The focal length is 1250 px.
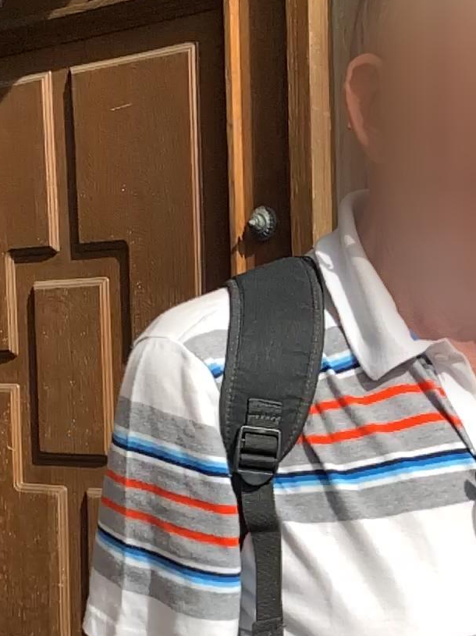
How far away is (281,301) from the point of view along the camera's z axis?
906mm

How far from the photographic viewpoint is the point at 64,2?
8.65 ft

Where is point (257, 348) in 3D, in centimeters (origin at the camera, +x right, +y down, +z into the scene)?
(1, 2, 88)

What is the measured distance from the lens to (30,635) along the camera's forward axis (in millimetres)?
2751

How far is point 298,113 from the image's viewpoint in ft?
7.02

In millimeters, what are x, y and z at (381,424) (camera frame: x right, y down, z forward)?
(102, 76, 888)

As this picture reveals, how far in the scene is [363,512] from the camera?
35.4 inches

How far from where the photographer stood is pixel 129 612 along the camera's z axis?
95cm

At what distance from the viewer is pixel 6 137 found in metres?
2.77

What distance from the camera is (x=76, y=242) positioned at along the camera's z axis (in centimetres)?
264

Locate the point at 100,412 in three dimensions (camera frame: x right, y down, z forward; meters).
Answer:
(-0.28, 0.19, 2.58)

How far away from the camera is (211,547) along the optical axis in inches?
33.7
